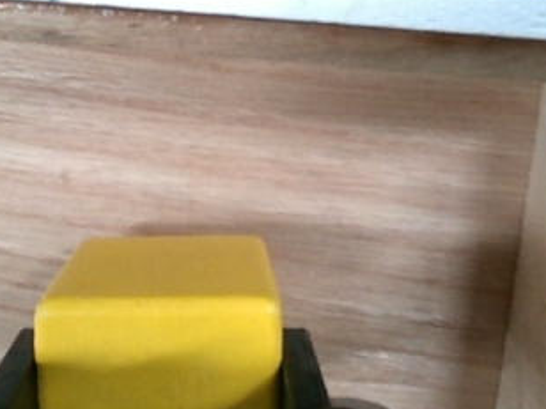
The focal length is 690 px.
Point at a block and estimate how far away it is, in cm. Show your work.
Position in the image: (155, 378)
Opposite edges: (38, 382), (277, 382)
Apparent size = 277 - 38 = 239 px
Real size: about 4.8 cm
Depth = focal length * real size / apparent size = 690 * 4.8 / 239 = 13.9 cm
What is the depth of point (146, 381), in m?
0.14
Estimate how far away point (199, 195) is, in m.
0.19
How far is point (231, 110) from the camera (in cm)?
18.8
